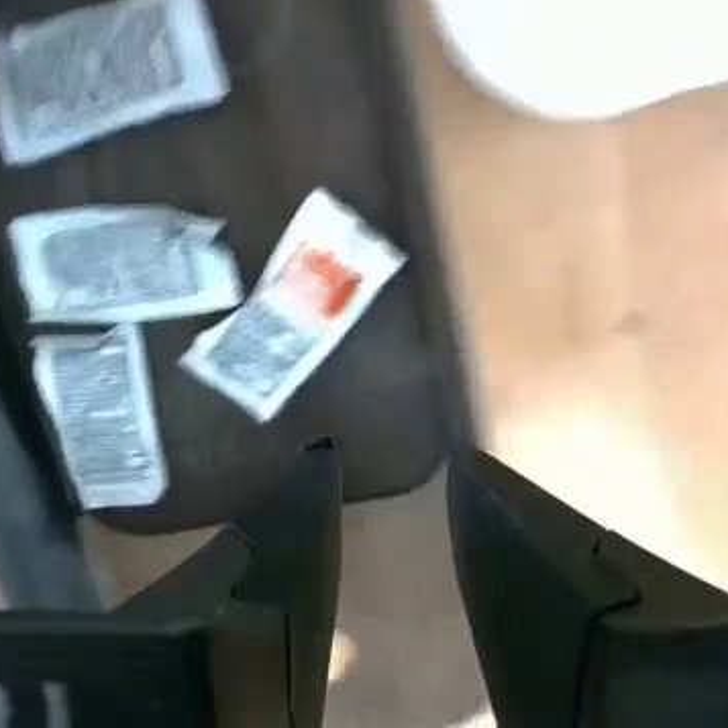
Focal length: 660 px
Where is the tray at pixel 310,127 vertically relative to where my hand is pointing, in the wrist camera image?
Answer: Up by 5.5 cm.
What side-to-side motion aligns the claw with the small white packet at pixel 255,353?
Answer: Left by 3.6 cm.
What's the forward offset of the small white packet at pixel 255,353 from the fingertips along the tool axis?
Answer: About 7.7 cm.
How much more forward travel do the fingers need to be level with the tray?
Answer: About 8.5 cm.
In image terms, is the tray left of the end effector? Reply YES or NO.
Answer: YES.
